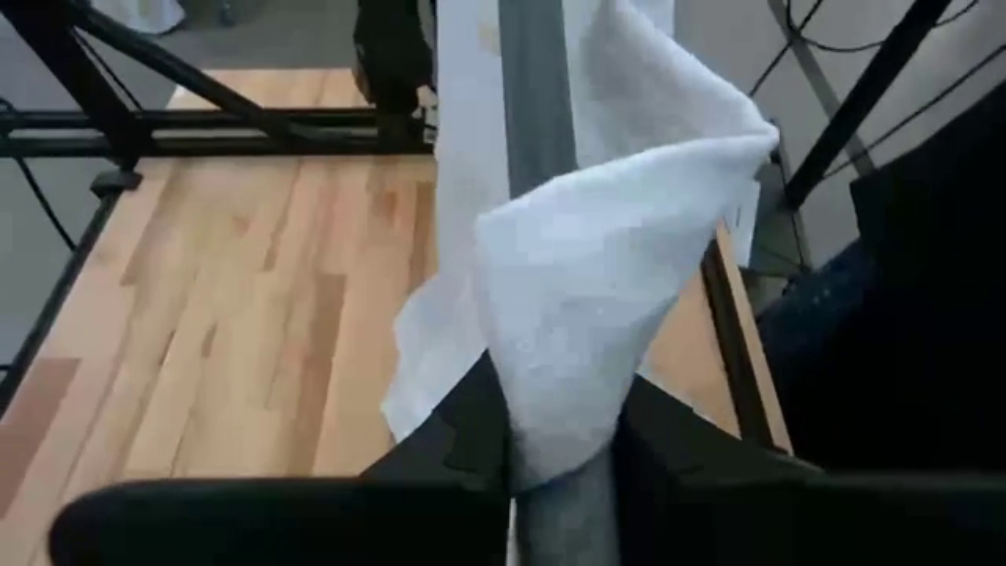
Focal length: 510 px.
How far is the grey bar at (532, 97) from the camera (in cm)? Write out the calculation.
Real size ~ 1.2 cm
Endpoints: (505, 99), (568, 95)
Apparent size = sqrt((568 - 505)**2 + (99 - 95)**2) = 63 px
Depth = focal length * real size / apparent size = 510 * 1.2 / 63 = 9.7 cm
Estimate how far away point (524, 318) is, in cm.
7.7
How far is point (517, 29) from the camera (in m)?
0.099
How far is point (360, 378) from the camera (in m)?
0.508
